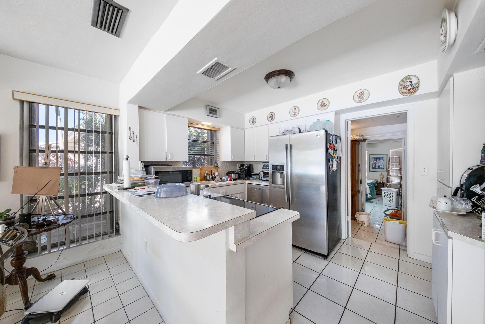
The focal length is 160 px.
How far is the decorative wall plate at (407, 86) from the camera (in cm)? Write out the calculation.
Endpoints: (398, 85), (419, 85)
Physical size ≈ 26.6 cm
Apparent size = 419 − 398 = 21 px
Depth = focal length × physical size ÷ apparent size = 160 × 26.6 ÷ 21 = 202.7 cm
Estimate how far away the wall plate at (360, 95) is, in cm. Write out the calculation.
Endpoints: (353, 95), (369, 95)
Physical size ≈ 23.7 cm
Apparent size = 369 − 353 = 16 px
Depth = focal length × physical size ÷ apparent size = 160 × 23.7 ÷ 16 = 237.0 cm
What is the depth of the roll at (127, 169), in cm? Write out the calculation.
Endpoints: (126, 155), (127, 188)
Physical size ≈ 34.8 cm
Apparent size = √((127 − 126)² + (188 − 155)²) = 33 px
Depth = focal length × physical size ÷ apparent size = 160 × 34.8 ÷ 33 = 168.7 cm
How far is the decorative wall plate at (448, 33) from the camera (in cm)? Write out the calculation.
Endpoints: (445, 8), (444, 53)
Physical size ≈ 34.6 cm
Apparent size = √((445 − 444)² + (53 − 8)²) = 45 px
Depth = focal length × physical size ÷ apparent size = 160 × 34.6 ÷ 45 = 123.0 cm
